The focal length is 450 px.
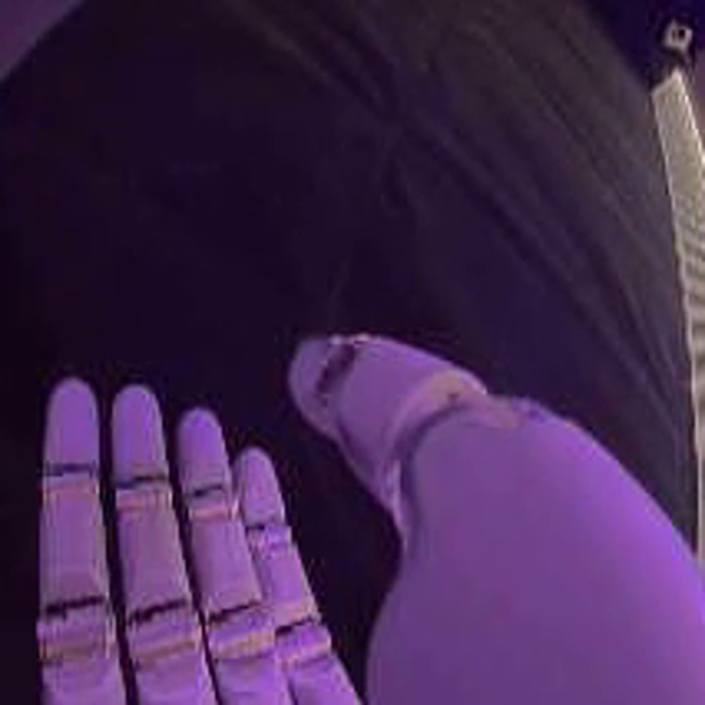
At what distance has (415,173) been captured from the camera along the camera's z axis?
96.1cm

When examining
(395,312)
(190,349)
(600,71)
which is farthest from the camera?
(600,71)

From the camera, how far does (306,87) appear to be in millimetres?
890

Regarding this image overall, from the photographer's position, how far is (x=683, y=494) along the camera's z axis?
3.942 feet

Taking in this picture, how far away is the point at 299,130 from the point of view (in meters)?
0.851

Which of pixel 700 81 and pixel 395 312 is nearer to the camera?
pixel 395 312

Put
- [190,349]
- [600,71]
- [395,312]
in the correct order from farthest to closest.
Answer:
[600,71], [395,312], [190,349]

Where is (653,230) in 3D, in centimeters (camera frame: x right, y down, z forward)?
(116.7, -46.8, 156.8)

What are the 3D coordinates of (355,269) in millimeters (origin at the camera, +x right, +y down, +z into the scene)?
(5, -120, 820)

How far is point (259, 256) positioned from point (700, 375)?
158.0cm

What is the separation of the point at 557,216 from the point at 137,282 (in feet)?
3.481

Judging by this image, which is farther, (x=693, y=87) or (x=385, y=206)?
(x=693, y=87)

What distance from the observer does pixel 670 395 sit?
130.0 cm

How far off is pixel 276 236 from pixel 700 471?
57.68 inches

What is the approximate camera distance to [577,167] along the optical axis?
1.346 meters

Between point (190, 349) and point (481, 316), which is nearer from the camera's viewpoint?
point (190, 349)

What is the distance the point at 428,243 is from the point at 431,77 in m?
0.421

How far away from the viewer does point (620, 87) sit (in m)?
1.854

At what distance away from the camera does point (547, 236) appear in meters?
1.141

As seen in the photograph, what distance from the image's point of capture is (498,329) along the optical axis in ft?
3.118

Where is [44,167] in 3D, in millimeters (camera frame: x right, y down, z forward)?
(-463, -256, 607)

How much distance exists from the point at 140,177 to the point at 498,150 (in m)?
0.856

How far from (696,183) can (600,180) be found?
882mm
